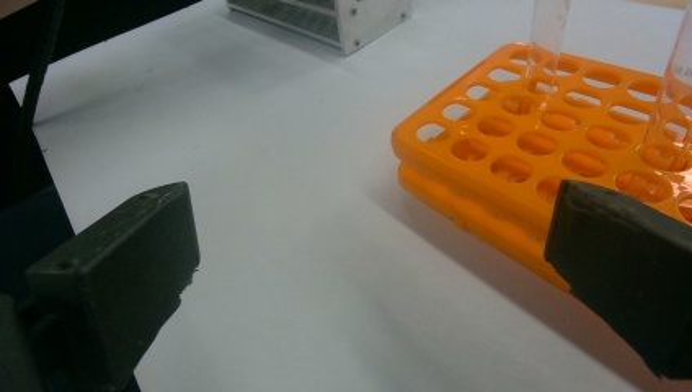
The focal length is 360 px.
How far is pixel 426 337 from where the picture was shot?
0.167 metres

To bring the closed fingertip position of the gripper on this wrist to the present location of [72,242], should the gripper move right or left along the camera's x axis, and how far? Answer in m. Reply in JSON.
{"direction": "left", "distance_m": 0.056}

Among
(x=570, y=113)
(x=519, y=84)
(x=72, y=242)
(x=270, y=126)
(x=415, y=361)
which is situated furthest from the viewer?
(x=270, y=126)

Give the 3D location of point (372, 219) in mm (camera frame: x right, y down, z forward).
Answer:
(17, 15, 217)

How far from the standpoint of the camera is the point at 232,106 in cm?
32.7

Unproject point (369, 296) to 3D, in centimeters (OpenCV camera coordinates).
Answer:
(1.3, 5.2, 18.4)

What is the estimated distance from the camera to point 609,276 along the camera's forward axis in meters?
0.071

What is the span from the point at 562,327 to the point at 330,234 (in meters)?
0.126

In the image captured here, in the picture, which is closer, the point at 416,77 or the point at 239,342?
the point at 239,342

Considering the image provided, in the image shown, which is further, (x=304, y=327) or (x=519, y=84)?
(x=519, y=84)

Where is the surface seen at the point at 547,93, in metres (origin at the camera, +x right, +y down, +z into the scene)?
(0.110, -0.056, 0.193)

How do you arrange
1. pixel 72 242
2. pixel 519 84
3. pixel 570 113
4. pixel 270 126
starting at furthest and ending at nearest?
1. pixel 270 126
2. pixel 519 84
3. pixel 570 113
4. pixel 72 242

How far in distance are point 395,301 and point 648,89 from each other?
0.175 m

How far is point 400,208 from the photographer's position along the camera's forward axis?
0.720ft

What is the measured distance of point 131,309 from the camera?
0.064m

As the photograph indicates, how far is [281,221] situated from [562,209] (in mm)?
174

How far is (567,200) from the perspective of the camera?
0.077 metres

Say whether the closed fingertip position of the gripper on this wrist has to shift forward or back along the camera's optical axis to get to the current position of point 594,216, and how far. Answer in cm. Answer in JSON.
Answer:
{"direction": "back", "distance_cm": 4.1}

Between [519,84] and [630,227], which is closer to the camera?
[630,227]

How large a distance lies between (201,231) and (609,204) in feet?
0.722

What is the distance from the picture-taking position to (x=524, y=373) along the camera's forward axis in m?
0.151

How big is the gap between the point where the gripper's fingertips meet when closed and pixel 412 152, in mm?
84

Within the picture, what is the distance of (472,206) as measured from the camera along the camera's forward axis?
0.570 ft

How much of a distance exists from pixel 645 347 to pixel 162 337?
0.658ft

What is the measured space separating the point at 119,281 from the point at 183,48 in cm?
44.9

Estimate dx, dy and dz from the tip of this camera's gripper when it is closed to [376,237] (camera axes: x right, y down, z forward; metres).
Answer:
(0.009, 0.018, 0.096)

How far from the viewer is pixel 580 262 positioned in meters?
0.076
